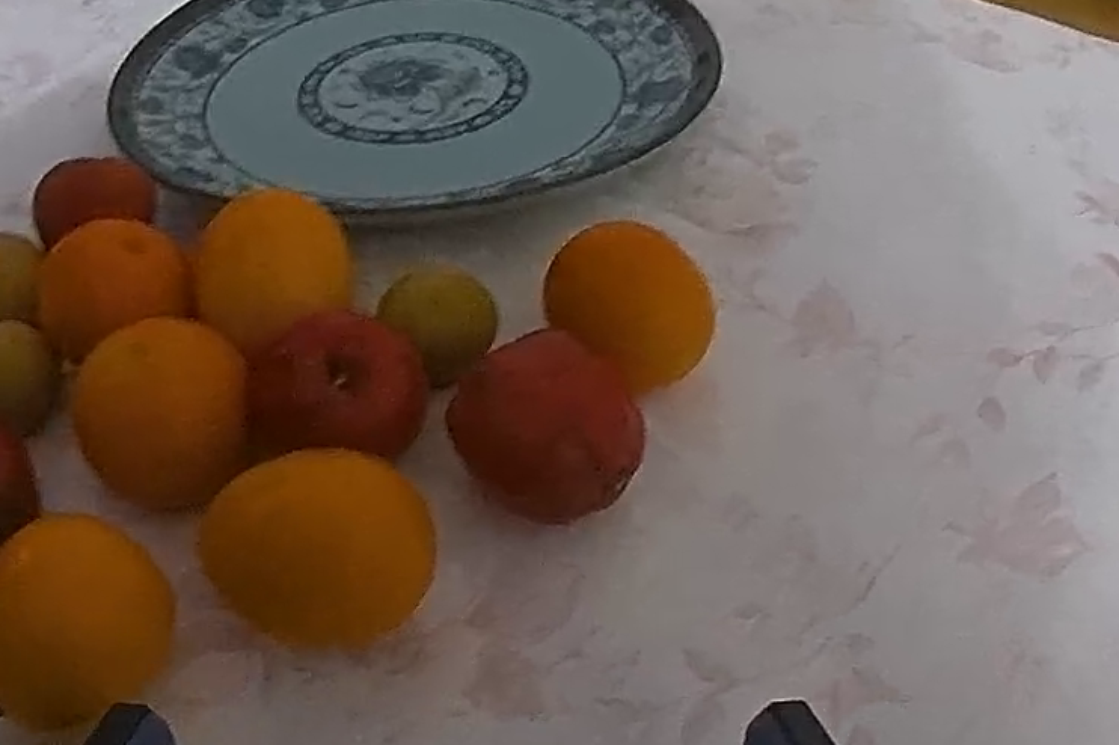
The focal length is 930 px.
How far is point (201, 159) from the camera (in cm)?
23.5
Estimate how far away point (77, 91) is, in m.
0.283
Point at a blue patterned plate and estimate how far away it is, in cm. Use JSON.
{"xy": [415, 73], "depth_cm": 26.2}
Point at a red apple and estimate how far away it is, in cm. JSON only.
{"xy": [340, 379], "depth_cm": 15.6}
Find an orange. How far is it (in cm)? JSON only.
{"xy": [323, 542], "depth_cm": 13.8}
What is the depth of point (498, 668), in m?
0.152
